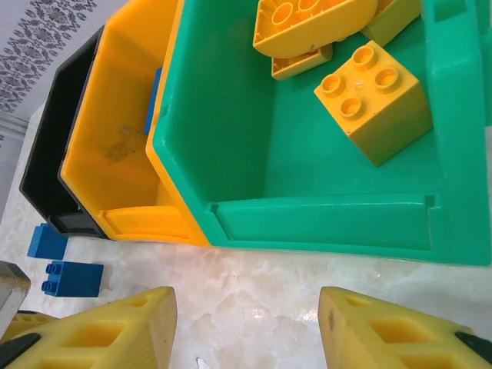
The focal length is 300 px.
the green plastic bin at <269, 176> L/R of the jaws: right
the blue brick at <71, 280> L/R of the jaws: left
forward distance from the gripper tips along the gripper's pointing direction to the blue brick at <71, 280> (centimetres): 15
